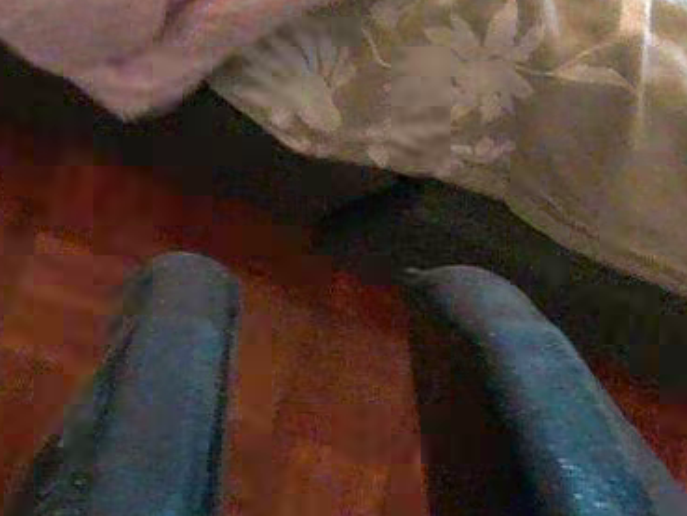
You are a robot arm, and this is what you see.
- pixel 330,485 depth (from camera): 30.5 inches
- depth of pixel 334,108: 18.7 inches
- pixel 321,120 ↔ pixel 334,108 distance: 0.6 inches
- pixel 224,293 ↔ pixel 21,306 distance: 24.7 inches
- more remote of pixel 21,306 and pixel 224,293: pixel 21,306
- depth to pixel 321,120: 19.1 inches
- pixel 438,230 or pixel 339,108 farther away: pixel 438,230
